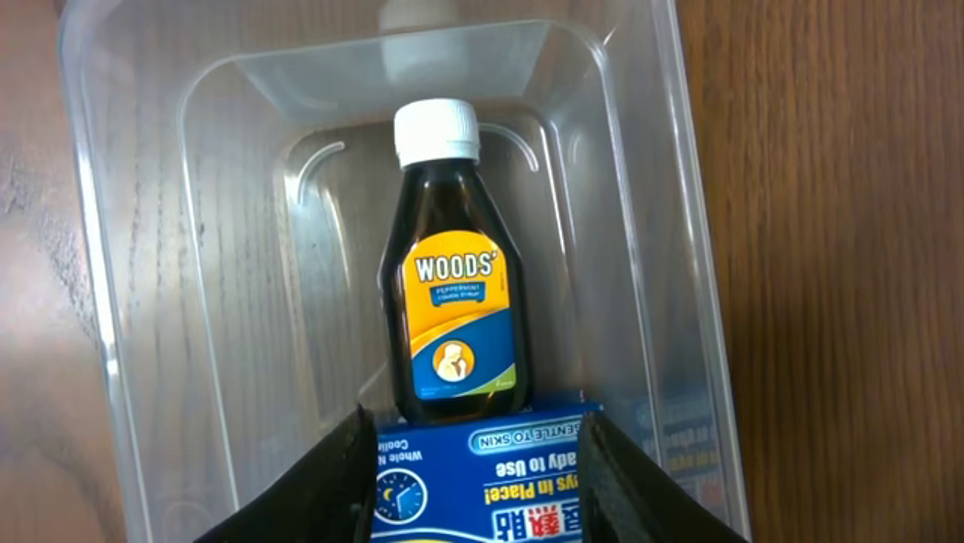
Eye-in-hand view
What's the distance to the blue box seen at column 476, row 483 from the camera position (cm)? 16.2 cm.
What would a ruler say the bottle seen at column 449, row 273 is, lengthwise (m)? 0.112 m.
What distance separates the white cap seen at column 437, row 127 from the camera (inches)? 6.7 in.
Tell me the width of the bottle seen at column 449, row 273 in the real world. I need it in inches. 1.9 in.
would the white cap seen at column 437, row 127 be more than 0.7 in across Yes.
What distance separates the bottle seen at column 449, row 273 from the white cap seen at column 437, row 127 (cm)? 5.2 cm.
